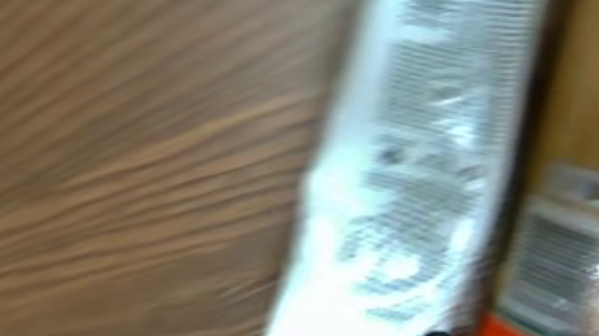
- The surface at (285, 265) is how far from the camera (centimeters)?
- ~27.7 cm.
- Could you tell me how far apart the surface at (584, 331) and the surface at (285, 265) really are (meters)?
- ~0.114 m.
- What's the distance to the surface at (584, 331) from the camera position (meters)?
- ~0.223 m.
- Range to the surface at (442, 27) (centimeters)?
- ~19.0 cm.
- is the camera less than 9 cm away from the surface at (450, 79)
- Nope.
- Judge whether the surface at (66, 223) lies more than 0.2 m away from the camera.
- Yep.
